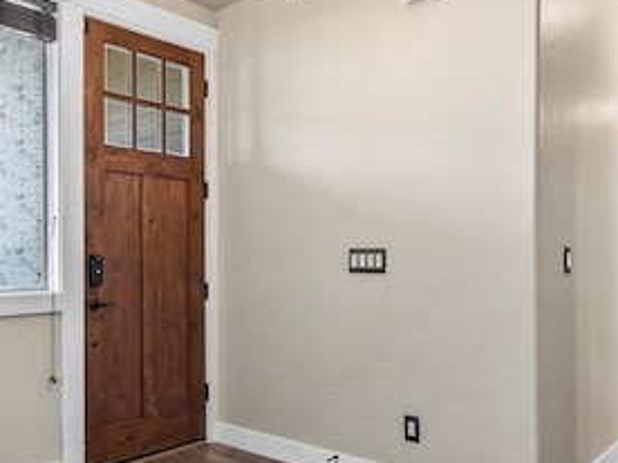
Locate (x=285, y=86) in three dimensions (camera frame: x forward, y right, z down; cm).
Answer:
(397, -17, -85)

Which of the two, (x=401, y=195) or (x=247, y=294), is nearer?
(x=401, y=195)

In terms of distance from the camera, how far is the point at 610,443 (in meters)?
3.98

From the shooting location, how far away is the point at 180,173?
4046 millimetres

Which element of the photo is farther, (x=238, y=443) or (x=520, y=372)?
(x=238, y=443)

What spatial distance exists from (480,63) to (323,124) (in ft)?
2.94

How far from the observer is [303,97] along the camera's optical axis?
389 centimetres

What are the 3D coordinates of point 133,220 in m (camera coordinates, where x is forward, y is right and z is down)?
(3.71, -1.03, -0.07)

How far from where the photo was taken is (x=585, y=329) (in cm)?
365

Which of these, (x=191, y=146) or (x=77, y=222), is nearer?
(x=77, y=222)

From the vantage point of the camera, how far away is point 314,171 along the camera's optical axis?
12.6 ft

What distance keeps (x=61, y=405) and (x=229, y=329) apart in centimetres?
128

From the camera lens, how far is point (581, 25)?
143 inches

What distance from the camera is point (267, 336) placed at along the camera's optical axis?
13.2 feet

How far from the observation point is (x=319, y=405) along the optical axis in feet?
12.3

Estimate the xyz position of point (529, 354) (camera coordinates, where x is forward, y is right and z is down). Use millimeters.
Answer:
(3073, 920, 543)

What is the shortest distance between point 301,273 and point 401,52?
1297mm

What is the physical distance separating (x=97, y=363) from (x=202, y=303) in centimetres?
91

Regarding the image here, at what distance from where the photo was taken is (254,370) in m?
4.07

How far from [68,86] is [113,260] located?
980 millimetres

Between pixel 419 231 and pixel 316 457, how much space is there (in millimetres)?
1386
